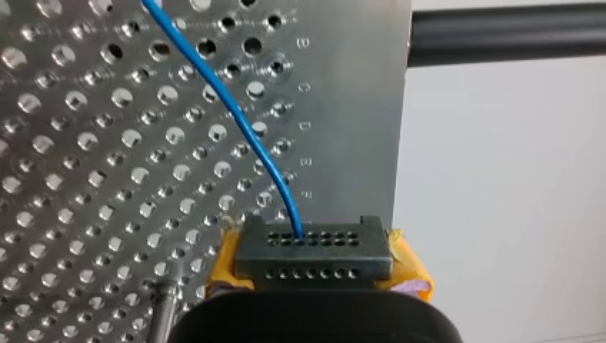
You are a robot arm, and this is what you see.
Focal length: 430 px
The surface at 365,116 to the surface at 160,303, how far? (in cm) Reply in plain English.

approx 15.1 cm

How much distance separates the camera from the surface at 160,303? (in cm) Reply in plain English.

I'd say 24.0 cm.

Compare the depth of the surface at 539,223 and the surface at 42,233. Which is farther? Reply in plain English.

It's the surface at 539,223.

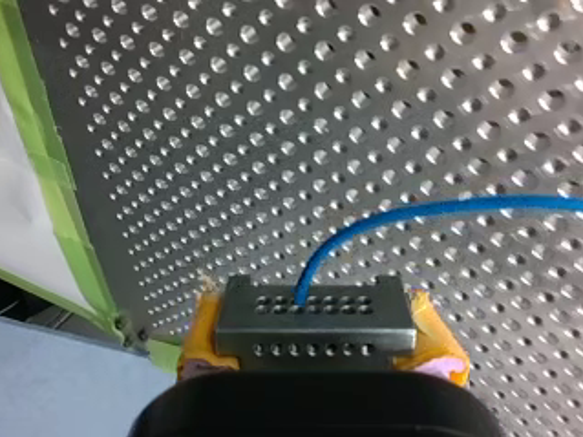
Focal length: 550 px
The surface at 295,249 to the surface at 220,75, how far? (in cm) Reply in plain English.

approx 12.3 cm

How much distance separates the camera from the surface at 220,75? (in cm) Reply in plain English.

I'd say 29.4 cm.

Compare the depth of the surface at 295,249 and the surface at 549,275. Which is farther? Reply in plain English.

It's the surface at 295,249.

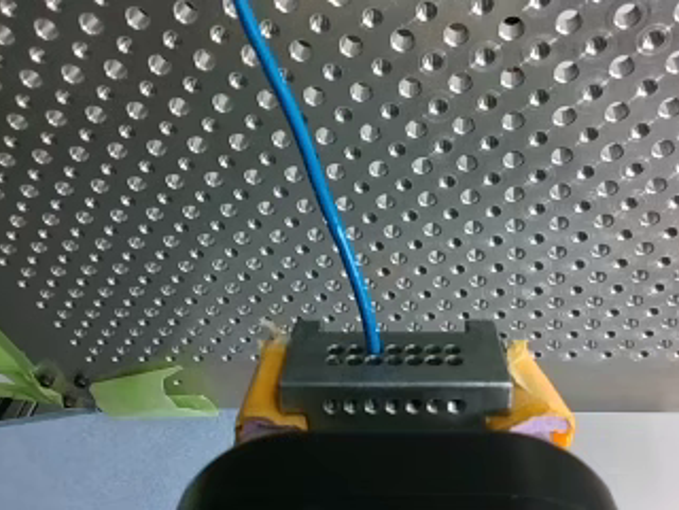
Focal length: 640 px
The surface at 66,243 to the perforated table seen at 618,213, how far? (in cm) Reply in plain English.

approx 29.1 cm

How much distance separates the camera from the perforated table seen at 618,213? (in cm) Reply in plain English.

I'd say 28.8 cm.

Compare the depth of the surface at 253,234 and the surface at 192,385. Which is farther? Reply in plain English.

It's the surface at 192,385.

